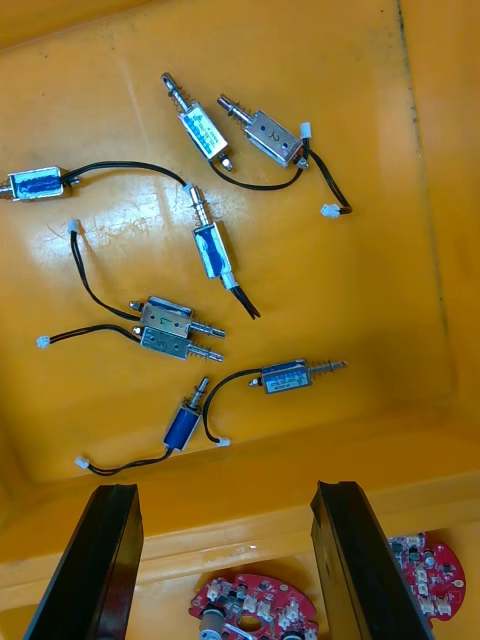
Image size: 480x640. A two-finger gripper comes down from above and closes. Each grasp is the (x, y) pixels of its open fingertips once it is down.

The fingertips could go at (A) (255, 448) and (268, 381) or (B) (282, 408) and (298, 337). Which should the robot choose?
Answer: B

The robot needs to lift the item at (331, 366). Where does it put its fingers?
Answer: [[291, 344], [301, 396]]

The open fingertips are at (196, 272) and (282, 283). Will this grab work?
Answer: Yes

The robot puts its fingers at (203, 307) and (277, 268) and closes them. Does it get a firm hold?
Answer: Yes

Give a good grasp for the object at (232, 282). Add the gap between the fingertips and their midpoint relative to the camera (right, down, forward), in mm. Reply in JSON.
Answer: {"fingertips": [[220, 302], [261, 277]], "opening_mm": 28, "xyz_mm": [6, -12, 228]}

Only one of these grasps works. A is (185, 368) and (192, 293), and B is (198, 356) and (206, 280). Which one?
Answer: A

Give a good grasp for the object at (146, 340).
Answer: [[165, 365], [190, 290]]

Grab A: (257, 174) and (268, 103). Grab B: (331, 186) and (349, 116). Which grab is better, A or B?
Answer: A

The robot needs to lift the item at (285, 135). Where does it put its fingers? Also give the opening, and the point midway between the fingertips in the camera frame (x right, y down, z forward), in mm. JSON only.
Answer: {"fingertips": [[260, 182], [284, 102]], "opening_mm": 44, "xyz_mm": [23, -94, 220]}

